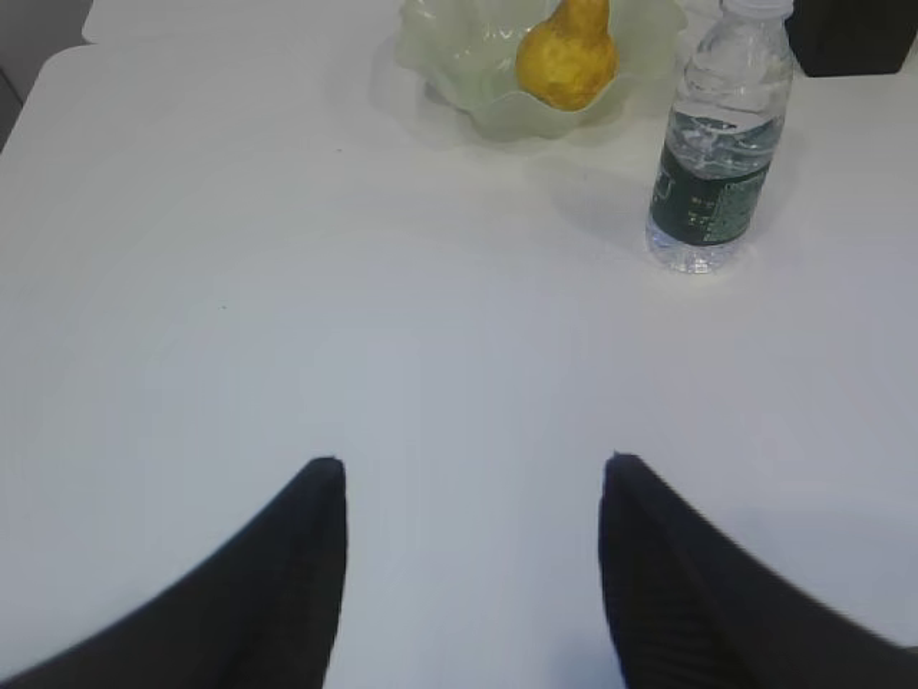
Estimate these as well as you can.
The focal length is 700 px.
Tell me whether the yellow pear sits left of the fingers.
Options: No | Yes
No
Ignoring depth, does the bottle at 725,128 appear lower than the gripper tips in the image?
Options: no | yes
no
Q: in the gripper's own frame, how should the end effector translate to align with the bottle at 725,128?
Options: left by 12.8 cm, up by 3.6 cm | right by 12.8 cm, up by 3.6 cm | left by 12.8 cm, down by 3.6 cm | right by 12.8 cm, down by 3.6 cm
right by 12.8 cm, up by 3.6 cm
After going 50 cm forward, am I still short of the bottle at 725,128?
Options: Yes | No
No
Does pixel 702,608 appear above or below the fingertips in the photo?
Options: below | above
below
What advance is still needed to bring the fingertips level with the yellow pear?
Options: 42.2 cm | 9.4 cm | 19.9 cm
42.2 cm
